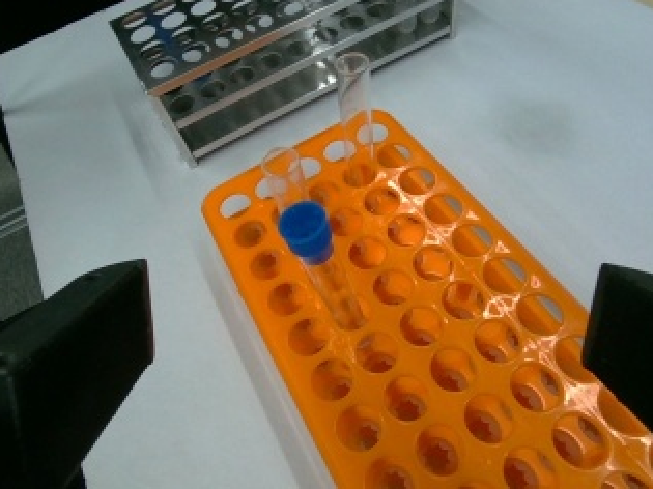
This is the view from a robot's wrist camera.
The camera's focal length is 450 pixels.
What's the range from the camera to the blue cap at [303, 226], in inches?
Somewhere near 5.7 in.
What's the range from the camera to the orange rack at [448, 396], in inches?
Somewhere near 7.0 in.
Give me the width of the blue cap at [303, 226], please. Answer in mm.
Around 15 mm across.
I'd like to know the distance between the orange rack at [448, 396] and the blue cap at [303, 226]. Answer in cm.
They're about 9.4 cm apart.
